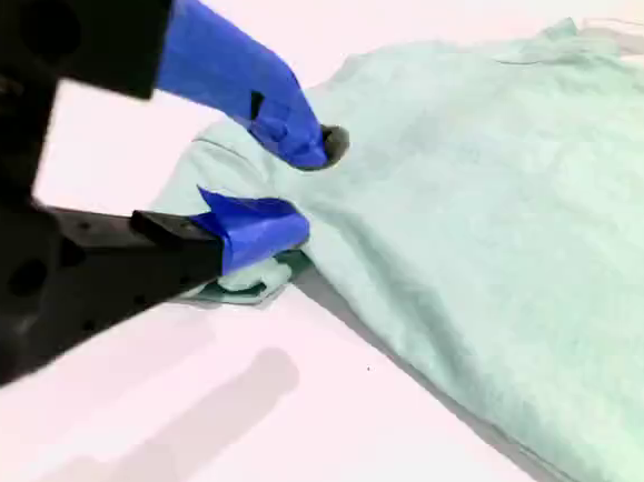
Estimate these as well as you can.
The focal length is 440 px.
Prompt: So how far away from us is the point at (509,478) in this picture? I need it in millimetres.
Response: 97 mm

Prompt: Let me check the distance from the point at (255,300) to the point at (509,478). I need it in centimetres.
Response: 8.5 cm

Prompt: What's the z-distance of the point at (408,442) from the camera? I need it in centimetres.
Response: 10.3 cm

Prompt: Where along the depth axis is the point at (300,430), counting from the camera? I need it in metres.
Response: 0.108 m

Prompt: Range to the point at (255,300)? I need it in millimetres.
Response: 140 mm

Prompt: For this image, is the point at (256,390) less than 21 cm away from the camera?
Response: yes

